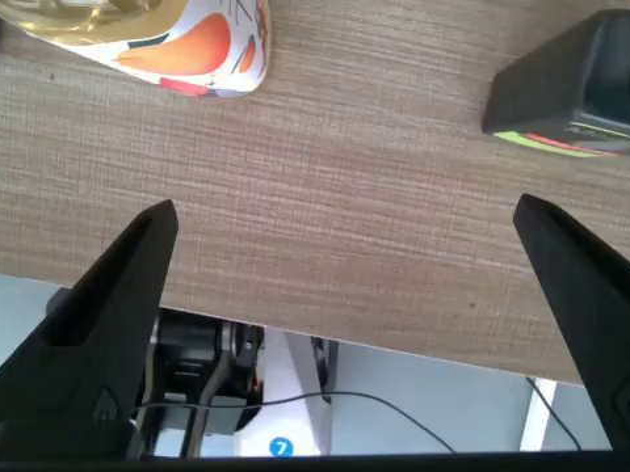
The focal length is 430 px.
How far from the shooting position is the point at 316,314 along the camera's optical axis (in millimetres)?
266

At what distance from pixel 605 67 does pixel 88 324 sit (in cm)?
16.2

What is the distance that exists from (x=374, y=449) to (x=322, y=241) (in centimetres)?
105.2

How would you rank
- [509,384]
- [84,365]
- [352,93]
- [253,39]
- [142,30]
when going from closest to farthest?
[84,365] → [142,30] → [253,39] → [352,93] → [509,384]

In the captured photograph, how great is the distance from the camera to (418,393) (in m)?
1.079

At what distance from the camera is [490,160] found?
245 millimetres

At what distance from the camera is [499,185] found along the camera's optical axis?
247 millimetres

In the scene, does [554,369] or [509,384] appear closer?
[554,369]

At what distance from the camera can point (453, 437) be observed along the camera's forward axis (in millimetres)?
1092

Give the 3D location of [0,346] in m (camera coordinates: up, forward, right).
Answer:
(-0.300, 1.132, -0.848)

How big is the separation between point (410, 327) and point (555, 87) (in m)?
0.157

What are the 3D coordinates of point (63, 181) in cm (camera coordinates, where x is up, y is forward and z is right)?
(3.4, 26.3, -15.7)

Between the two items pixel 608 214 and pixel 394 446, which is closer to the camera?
pixel 608 214

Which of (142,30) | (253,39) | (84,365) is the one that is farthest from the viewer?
(253,39)

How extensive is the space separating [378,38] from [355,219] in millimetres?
103

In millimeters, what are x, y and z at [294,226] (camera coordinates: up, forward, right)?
(6, 257, -12)

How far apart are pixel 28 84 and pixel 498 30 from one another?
0.278 m

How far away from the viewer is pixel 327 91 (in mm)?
245

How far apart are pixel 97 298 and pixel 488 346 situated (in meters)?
0.242

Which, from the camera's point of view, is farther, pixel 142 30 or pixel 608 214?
pixel 608 214

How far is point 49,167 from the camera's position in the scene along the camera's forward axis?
0.262 m

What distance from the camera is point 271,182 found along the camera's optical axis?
10.01 inches

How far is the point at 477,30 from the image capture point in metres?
0.235
